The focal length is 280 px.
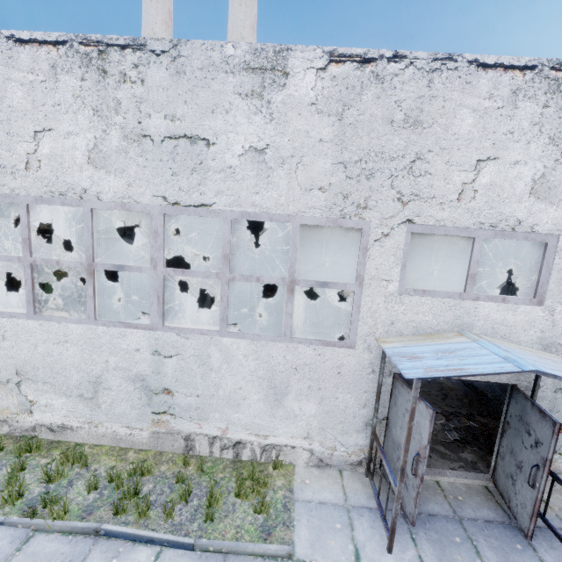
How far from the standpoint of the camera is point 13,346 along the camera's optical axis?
5.89 metres

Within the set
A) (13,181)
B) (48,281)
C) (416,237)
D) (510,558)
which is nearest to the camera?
(510,558)

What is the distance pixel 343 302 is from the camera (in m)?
17.7

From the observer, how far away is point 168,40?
485 cm

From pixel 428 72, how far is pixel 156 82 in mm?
4672

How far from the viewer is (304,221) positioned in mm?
5242

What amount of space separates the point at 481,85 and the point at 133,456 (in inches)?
378

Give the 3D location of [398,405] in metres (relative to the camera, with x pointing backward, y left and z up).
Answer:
(-5.39, -2.25, -2.38)

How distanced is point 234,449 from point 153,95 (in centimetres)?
709

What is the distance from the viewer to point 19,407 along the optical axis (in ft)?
20.1

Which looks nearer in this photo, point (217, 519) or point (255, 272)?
point (217, 519)

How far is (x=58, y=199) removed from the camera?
213 inches

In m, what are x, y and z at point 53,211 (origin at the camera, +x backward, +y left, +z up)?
(-22.73, 18.44, 5.65)

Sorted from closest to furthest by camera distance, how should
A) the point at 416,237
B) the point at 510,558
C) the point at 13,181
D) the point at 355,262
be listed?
the point at 510,558, the point at 13,181, the point at 416,237, the point at 355,262

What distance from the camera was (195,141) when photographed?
200 inches

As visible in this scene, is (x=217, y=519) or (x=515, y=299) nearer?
(x=217, y=519)

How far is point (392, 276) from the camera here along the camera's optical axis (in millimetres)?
5281

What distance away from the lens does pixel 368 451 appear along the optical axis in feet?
19.0

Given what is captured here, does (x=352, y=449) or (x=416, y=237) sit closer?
(x=352, y=449)

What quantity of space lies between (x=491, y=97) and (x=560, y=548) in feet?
25.2

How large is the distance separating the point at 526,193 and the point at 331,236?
18.2 m

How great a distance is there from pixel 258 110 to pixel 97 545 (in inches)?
292

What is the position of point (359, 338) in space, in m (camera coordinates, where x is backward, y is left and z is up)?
(-5.50, -1.54, -1.13)
